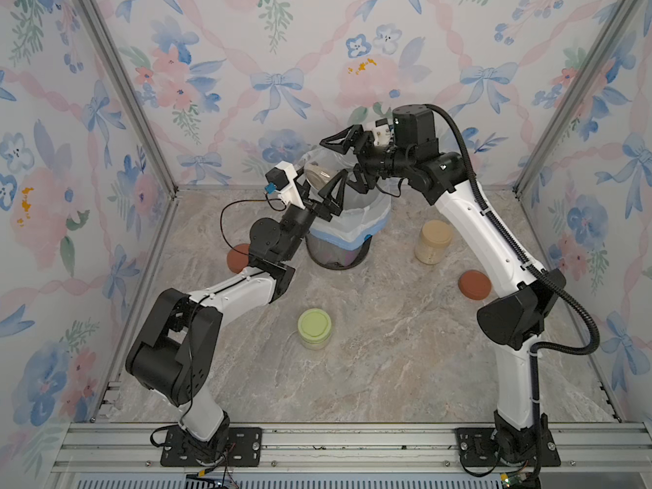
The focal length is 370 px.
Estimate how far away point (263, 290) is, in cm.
62.6
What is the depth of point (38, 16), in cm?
69.4
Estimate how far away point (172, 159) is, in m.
1.18
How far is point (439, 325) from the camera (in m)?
0.94
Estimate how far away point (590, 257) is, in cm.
95.2
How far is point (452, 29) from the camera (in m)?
0.88
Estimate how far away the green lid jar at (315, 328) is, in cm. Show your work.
Physical size ≈ 10.1 cm
Opposite edges: (315, 307), (315, 350)
Size in the image = 350 - 307 = 43 px
Distance from the camera = focal length · physical size / size in the image = 370 · 10.1 / 43 = 86.9 cm
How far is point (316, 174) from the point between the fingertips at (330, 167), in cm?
4.8
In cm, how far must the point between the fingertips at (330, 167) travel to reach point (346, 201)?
8.1
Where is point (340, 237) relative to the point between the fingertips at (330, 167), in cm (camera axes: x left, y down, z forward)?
-2.4, 14.4, 10.6
